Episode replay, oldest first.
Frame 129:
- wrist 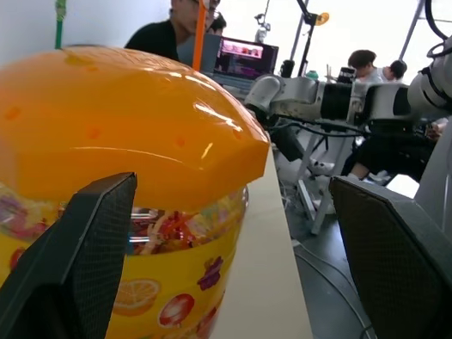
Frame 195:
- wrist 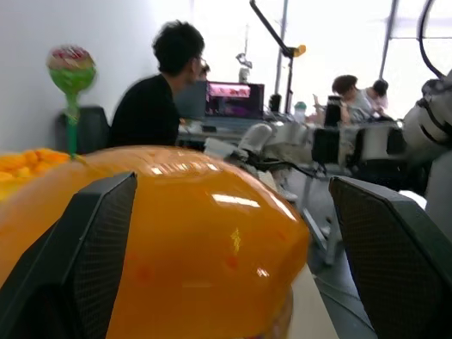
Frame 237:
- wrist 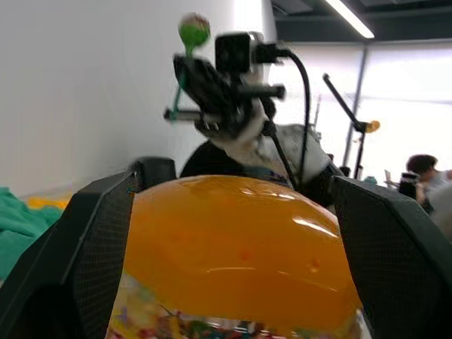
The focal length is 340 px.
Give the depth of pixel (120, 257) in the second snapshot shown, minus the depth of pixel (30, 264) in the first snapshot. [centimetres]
2.7
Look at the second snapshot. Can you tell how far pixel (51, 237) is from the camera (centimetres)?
6.3
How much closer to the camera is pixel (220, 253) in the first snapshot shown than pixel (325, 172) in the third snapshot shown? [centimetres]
29.1
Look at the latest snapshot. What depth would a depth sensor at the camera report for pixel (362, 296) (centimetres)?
7.9
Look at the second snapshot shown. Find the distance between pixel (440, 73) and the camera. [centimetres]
38.8
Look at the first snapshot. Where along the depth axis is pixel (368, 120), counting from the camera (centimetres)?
47.0
